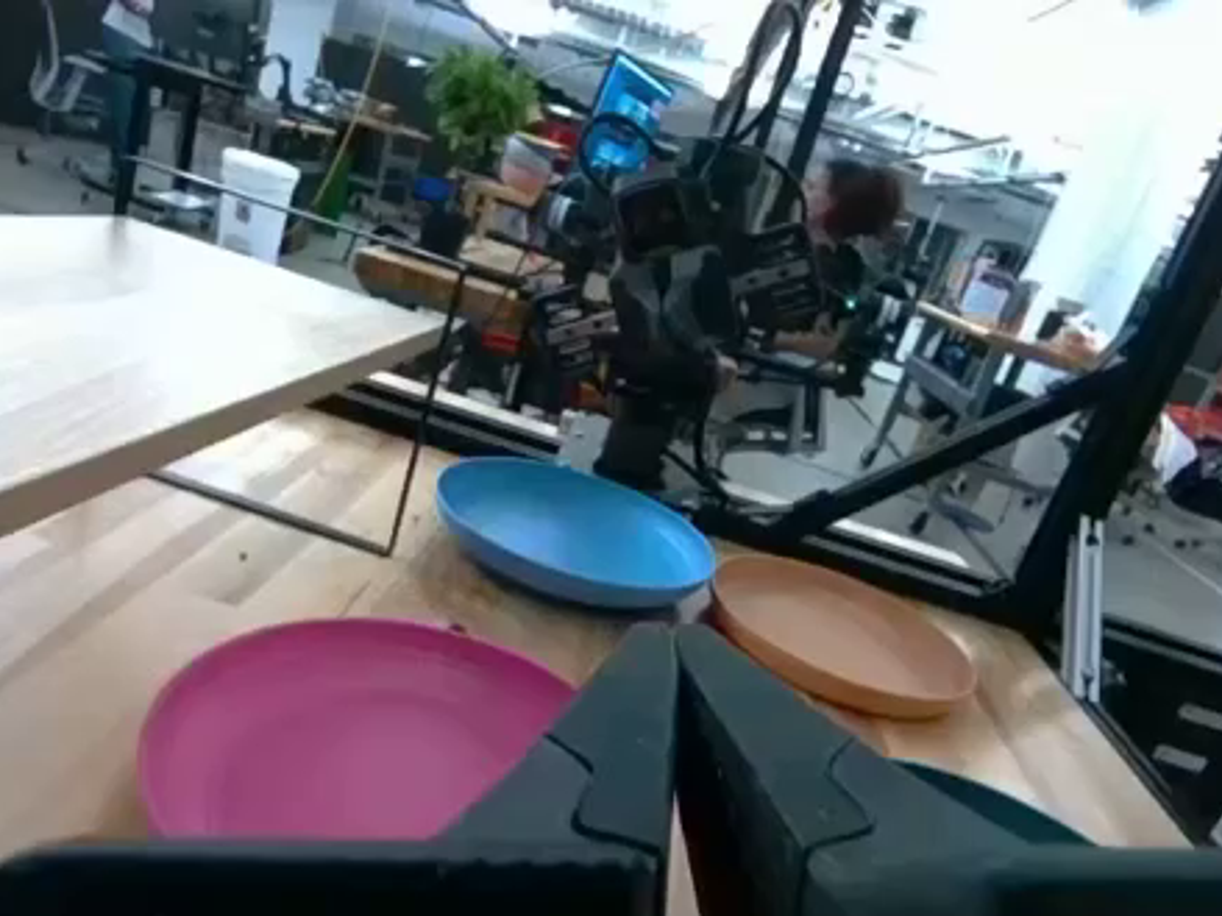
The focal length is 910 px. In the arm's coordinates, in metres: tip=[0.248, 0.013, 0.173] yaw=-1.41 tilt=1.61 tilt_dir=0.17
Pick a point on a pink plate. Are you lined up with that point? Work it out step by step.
Pink plate: pixel (335, 728)
Going straight down, the gripper lands: below the picture
Gap right in the picture ≈ -0.077 m
Gap up in the picture ≈ 0.238 m
Picture right, in the arm's axes = (cos(yaw), sin(yaw)) = (cos(-1.41), sin(-1.41)) = (0.160, -0.987)
Picture up, in the arm's axes = (-sin(yaw), cos(yaw)) = (0.987, 0.160)
Move = gap right · picture right + gap up · picture up = -0.077 · (0.160, -0.987) + 0.238 · (0.987, 0.160) = (0.223, 0.114) m
Goal = tip + move = (0.248, 0.013) + (0.223, 0.114) = (0.471, 0.127) m
Length of the move = √(0.223² + 0.114²) = 0.250 m
Lined up (within 0.02 m)? 0.250 ≥ 0.02, so no
